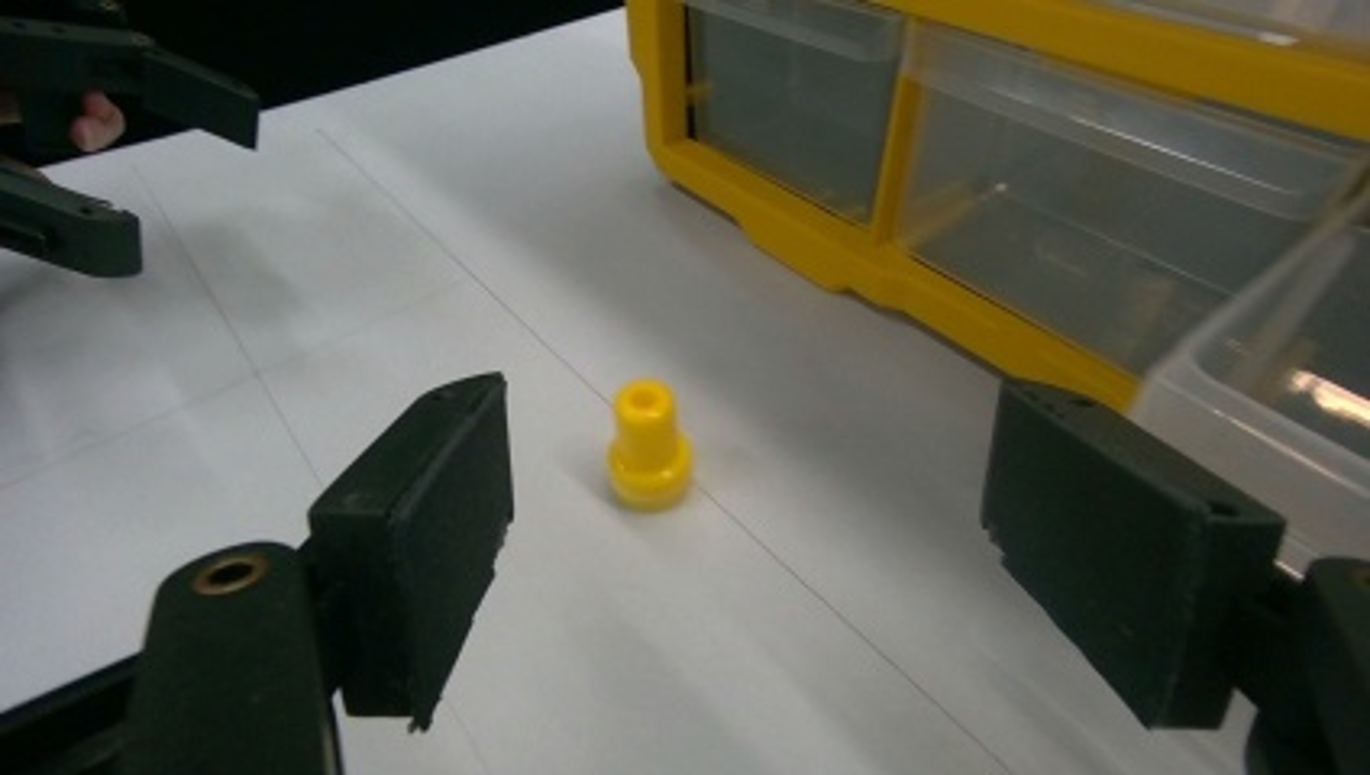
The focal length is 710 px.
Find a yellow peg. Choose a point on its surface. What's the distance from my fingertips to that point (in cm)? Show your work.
Where the fingertips would meet: at (739, 427), depth ≈ 11.2 cm
Yellow peg: at (647, 447), depth ≈ 19.9 cm
Forward = object depth - fingertip depth = 19.9 - 11.2 = 8.7 cm
Right of the fingertips ≈ -1.9 cm
Down from the fingertips ≈ 1.1 cm
Total distance = sqrt(forward^2 + right^2 + down^2) = sqrt(8.7^2 + (-1.9)^2 + 1.1^2) = 9.0 cm
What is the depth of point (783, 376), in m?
0.257
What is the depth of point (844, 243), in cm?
27.1
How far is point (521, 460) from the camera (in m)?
0.234
